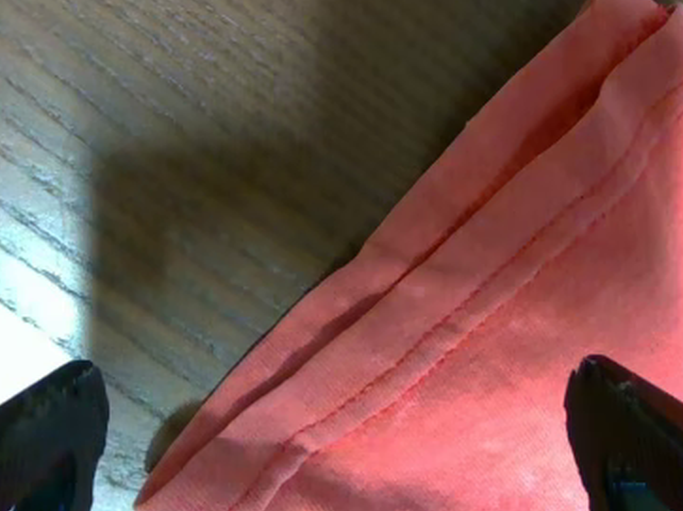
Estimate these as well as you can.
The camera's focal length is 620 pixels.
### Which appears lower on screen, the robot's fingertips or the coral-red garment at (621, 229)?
The robot's fingertips are lower in the photo.

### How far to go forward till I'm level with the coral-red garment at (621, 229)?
About 0.054 metres along the axis.

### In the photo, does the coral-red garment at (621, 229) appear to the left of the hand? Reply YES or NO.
NO.

